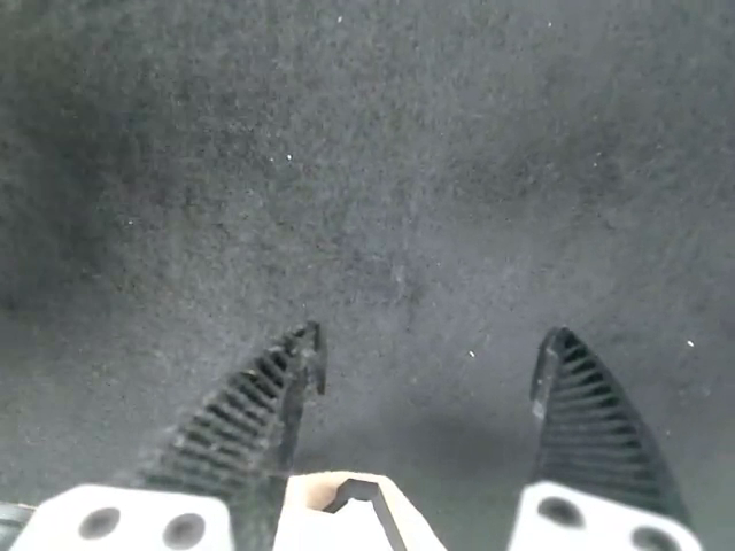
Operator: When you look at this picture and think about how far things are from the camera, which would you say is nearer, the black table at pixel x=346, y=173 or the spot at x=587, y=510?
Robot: the spot at x=587, y=510
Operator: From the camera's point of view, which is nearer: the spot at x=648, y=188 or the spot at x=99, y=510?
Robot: the spot at x=99, y=510
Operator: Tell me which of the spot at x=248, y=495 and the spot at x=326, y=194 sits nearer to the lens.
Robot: the spot at x=248, y=495
